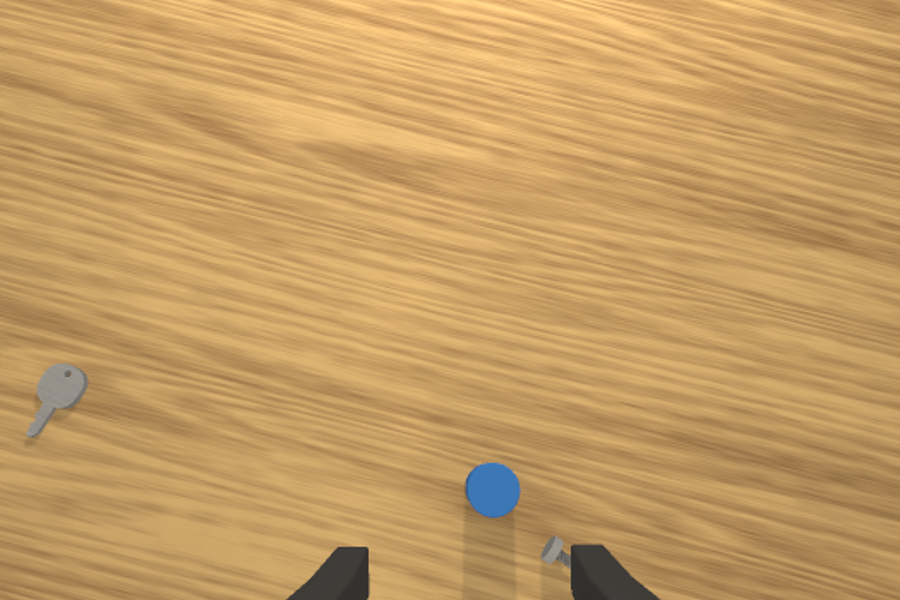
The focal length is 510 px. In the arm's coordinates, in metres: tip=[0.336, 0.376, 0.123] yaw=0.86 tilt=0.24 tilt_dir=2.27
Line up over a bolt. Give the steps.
Bolt: at (554, 552)
Going straight down, the gripper lands at: (459, 522)
Offset right in the picture ≈ 0.049 m
Offset up in the picture ≈ -0.016 m
Picture right, in the arm's axes = (cos(yaw), sin(yaw)) = (cos(0.86), sin(0.86)) = (0.652, 0.758)
Picture up, in the arm's axes = (-sin(yaw), cos(yaw)) = (-0.758, 0.652)
Move = offset right × picture right + offset up × picture up = 0.049 × (0.652, 0.758) + (-0.016) × (-0.758, 0.652) = (0.044, 0.027) m
New position = tip + move = (0.336, 0.376) + (0.044, 0.027) = (0.380, 0.403) m
Length of the move = √(0.044² + 0.027²) = 0.052 m
Lined up already (within 0.02 m)? 0.052 ≥ 0.02, so no
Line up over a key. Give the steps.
Key: at (57, 393)
Going straight down, the gripper lands at: (459, 522)
Offset right in the picture ≈ -0.228 m
Offset up in the picture ≈ 0.075 m
Picture right, in the arm's axes = (cos(yaw), sin(yaw)) = (cos(0.86), sin(0.86)) = (0.652, 0.758)
Picture up, in the arm's axes = (-sin(yaw), cos(yaw)) = (-0.758, 0.652)
Move = offset right × picture right + offset up × picture up = -0.228 × (0.652, 0.758) + 0.075 × (-0.758, 0.652) = (-0.206, -0.124) m
New position = tip + move = (0.336, 0.376) + (-0.206, -0.124) = (0.130, 0.252) m
Length of the move = √((-0.206)² + (-0.124)²) = 0.240 m
Lined up already (within 0.02 m)? 0.240 ≥ 0.02, so no
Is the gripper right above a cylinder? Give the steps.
Cylinder: at (492, 489)
Going straight down, the gripper lands at: (459, 522)
Offset right in the picture ≈ 0.016 m
Offset up in the picture ≈ 0.019 m
Picture right, in the arm's axes = (cos(yaw), sin(yaw)) = (cos(0.86), sin(0.86)) = (0.652, 0.758)
Picture up, in the arm's axes = (-sin(yaw), cos(yaw)) = (-0.758, 0.652)
Move = offset right × picture right + offset up × picture up = 0.016 × (0.652, 0.758) + 0.019 × (-0.758, 0.652) = (-0.004, 0.025) m
New position = tip + move = (0.336, 0.376) + (-0.004, 0.025) = (0.332, 0.401) m
Length of the move = √((-0.004)² + 0.025²) = 0.025 m
Lined up (within 0.02 m)? 0.025 ≥ 0.02, so no
